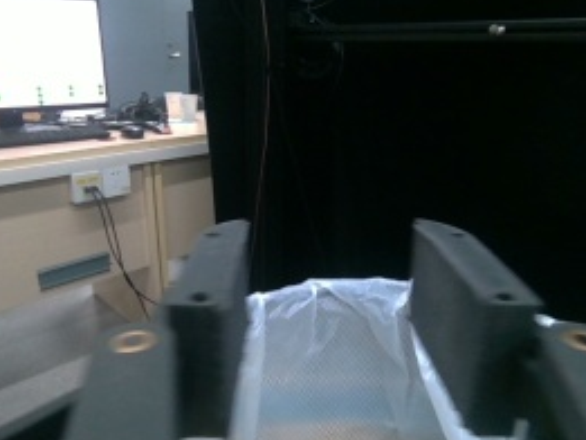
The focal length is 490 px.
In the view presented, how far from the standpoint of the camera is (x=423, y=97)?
44.55 inches

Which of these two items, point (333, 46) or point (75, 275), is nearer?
point (333, 46)

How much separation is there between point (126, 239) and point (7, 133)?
0.48m

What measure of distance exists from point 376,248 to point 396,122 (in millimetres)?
348

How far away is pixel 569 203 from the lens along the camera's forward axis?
95.0 centimetres

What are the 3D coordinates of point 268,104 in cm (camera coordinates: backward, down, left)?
(-129.8, -30.5, 6.6)

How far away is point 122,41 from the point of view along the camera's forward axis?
4.40 m

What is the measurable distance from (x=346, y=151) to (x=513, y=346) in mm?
1295

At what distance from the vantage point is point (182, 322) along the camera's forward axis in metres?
0.07

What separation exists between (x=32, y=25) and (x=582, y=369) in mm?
1785

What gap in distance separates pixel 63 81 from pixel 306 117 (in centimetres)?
85.4

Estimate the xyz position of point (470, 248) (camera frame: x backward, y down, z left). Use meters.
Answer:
(-0.092, 0.005, -0.033)

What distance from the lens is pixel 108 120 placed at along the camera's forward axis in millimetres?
1703

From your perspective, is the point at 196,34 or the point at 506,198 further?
the point at 196,34

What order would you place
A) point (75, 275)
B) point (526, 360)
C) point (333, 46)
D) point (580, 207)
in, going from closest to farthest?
point (526, 360) → point (580, 207) → point (333, 46) → point (75, 275)

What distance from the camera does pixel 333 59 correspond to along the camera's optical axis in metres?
1.29

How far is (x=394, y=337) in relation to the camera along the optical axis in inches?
11.12

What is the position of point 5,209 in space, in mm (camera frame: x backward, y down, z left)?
(-1242, -26, 746)

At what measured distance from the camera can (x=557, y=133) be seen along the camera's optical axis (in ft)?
3.07

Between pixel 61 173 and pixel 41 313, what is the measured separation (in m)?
0.88

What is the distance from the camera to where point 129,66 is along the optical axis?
177.02 inches

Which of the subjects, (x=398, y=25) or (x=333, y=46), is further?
(x=333, y=46)

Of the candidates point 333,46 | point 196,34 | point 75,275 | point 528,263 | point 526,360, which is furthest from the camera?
point 75,275
